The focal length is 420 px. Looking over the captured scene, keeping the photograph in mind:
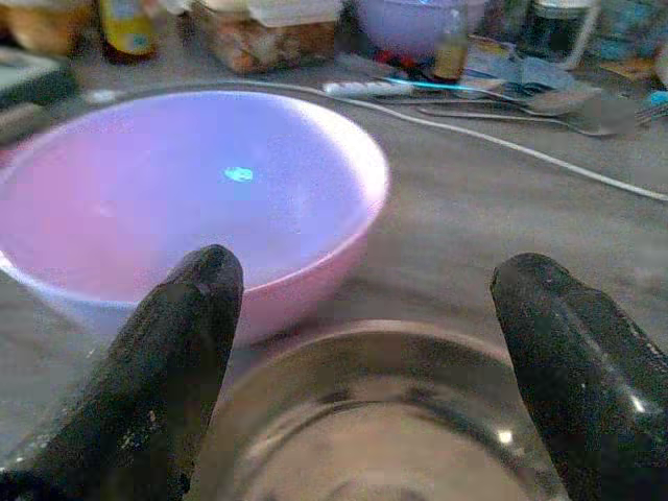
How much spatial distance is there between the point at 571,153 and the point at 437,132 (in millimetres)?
95

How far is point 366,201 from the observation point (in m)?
0.154

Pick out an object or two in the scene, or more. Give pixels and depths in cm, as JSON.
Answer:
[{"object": "shallow steel dish", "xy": [376, 419], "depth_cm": 14.2}]

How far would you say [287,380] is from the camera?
0.469 ft

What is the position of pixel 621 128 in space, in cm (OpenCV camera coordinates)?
(22.4, -8.8, 32.7)

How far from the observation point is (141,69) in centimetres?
39.0

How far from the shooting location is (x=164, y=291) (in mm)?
73

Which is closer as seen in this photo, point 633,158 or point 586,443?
point 586,443

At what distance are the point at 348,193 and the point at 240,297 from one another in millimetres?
85

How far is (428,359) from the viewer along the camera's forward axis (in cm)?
14.5

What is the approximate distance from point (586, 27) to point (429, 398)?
43.5 centimetres

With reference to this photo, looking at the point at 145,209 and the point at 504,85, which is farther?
the point at 504,85

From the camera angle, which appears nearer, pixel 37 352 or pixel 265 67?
pixel 37 352

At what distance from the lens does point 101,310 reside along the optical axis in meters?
0.108

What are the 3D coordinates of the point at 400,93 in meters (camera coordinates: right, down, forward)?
(0.057, -0.129, 0.363)

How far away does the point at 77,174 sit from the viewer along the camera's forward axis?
0.171 metres

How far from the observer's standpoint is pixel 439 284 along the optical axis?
7.75 inches

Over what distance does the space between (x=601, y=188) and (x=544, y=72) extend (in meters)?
0.178
